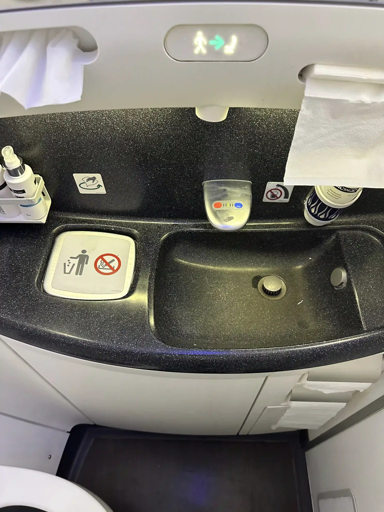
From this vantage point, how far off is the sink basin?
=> 33.9 inches
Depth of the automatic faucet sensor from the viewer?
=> 30.9 inches
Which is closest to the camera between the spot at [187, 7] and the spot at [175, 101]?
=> the spot at [187, 7]
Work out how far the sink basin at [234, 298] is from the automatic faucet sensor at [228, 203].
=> 6.8 inches
